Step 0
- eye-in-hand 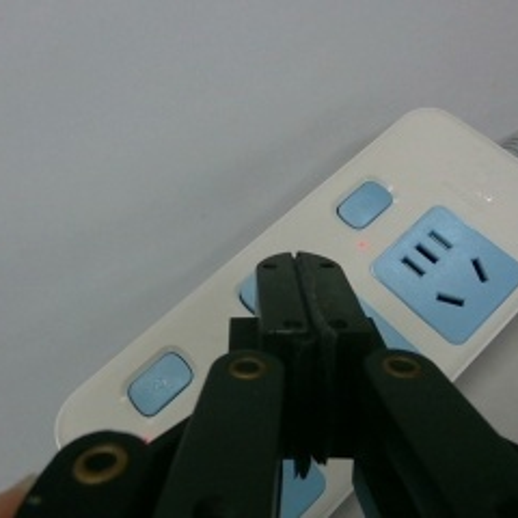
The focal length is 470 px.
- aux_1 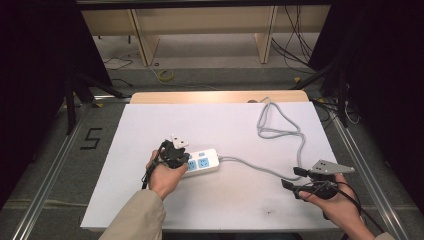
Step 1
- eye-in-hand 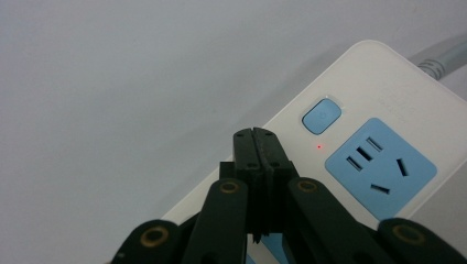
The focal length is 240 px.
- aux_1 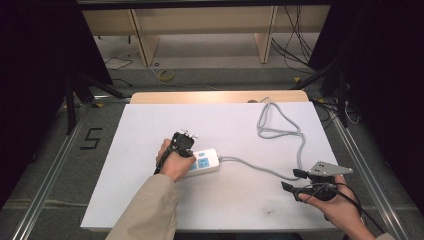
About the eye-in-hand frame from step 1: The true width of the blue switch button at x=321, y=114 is 11 millimetres.
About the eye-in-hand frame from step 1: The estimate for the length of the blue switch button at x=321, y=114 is 19 millimetres.
